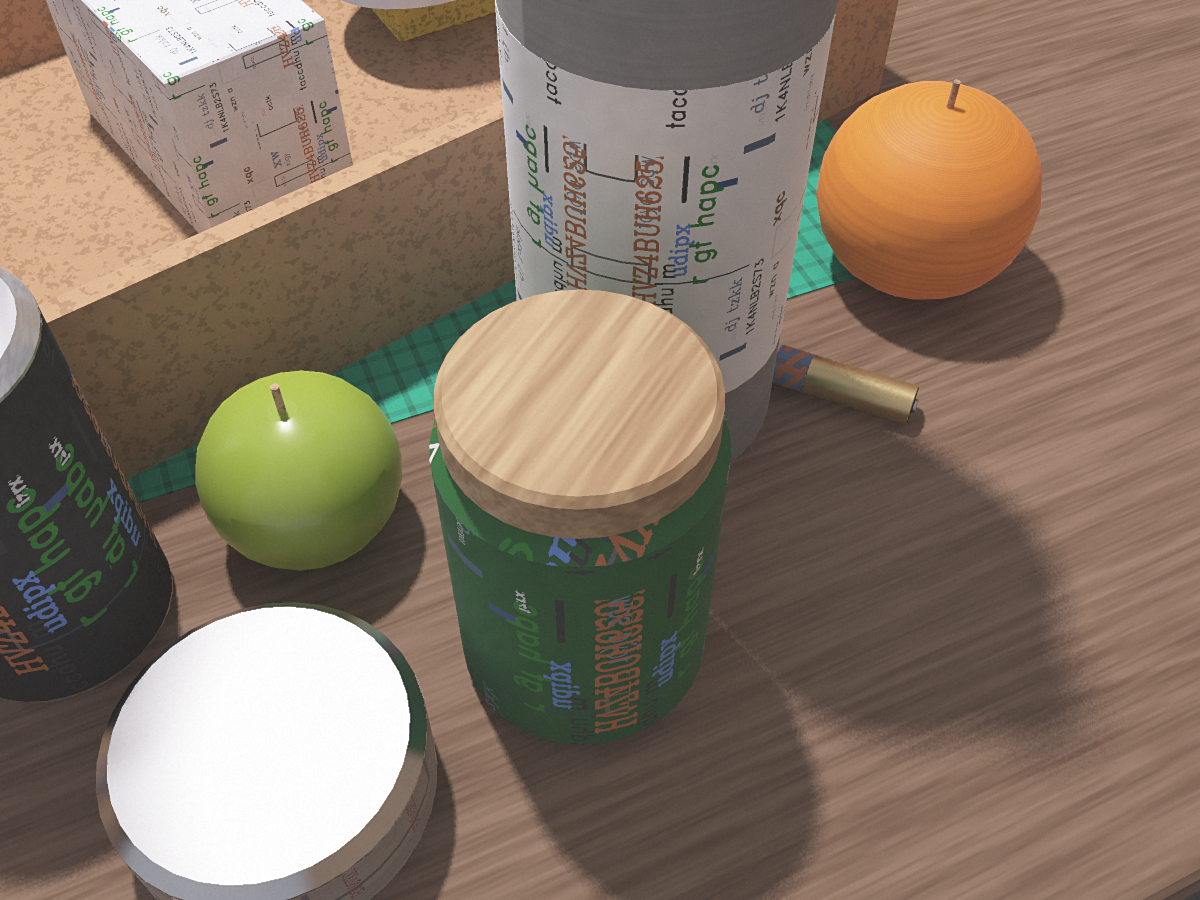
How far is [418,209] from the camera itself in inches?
16.13

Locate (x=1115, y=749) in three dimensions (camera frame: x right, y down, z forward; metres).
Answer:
(0.149, 0.086, 0.345)

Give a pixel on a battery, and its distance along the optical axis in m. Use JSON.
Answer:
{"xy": [845, 384], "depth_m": 0.416}

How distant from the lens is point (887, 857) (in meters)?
0.325

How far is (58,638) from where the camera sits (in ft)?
1.078

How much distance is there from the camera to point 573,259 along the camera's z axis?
333mm

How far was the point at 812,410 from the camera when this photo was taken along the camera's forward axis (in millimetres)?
425

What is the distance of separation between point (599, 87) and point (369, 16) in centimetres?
33.4

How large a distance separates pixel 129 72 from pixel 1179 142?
1.420 feet

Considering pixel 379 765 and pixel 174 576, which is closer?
pixel 379 765

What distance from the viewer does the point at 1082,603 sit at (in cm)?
37.5

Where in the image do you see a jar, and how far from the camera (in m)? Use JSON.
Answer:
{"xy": [581, 508], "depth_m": 0.255}

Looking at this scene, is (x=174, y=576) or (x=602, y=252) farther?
(x=174, y=576)

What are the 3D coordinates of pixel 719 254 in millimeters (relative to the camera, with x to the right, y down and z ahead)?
(33, -53, 326)

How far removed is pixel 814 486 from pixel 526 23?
0.613ft

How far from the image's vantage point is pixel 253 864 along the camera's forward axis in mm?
288

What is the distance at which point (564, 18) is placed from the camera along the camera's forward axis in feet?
0.905

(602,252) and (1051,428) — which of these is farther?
(1051,428)

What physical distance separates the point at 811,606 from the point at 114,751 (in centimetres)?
20.4
